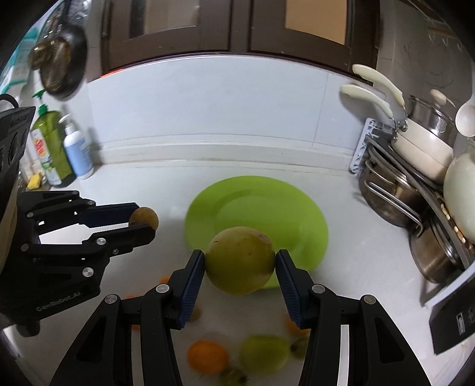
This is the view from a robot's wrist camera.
closer to camera (the large yellow-green fruit located at column 240, row 263 vs the green plate located at column 267, row 205)	The large yellow-green fruit.
